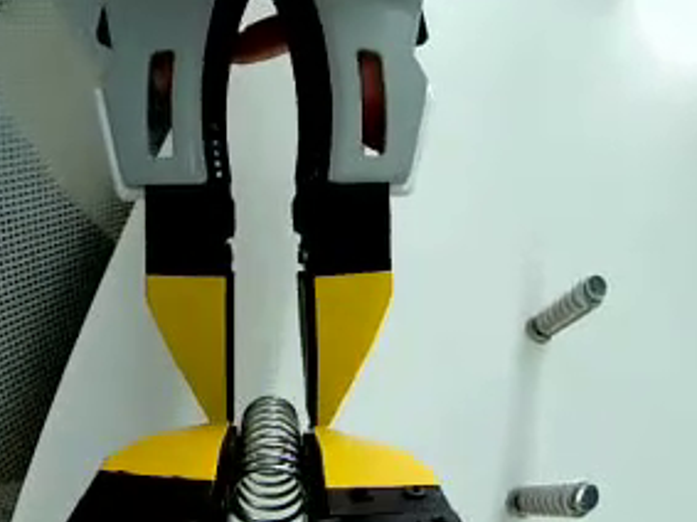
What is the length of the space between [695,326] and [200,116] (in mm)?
328

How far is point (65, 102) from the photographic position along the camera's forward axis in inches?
9.58

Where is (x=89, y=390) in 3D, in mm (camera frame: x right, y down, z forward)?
(-117, 65, 218)

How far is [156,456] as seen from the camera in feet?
0.294

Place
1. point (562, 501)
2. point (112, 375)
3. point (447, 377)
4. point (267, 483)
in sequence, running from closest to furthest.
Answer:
point (267, 483), point (562, 501), point (112, 375), point (447, 377)

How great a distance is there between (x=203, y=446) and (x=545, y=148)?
11.79 inches

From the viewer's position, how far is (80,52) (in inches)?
9.52

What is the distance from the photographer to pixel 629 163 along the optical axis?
337 millimetres

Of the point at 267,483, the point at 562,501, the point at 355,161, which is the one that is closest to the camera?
the point at 267,483

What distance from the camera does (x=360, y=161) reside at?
0.126 m

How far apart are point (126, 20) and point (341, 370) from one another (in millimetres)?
104

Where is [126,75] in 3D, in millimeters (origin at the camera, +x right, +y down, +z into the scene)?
(-52, -44, 110)

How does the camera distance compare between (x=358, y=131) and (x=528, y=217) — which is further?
(x=528, y=217)

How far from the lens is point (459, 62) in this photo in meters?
0.348

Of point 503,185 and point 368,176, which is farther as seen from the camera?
point 503,185

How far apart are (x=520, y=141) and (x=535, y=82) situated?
6.4 centimetres

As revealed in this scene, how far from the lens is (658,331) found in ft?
0.931

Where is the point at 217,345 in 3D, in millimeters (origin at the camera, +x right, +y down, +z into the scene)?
(-32, 22, 126)

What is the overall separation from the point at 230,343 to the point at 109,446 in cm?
12.8

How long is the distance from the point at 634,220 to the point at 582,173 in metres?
0.049

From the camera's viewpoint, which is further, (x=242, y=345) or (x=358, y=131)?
(x=242, y=345)

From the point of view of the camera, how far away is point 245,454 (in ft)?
0.368

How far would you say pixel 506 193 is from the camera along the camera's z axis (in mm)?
306
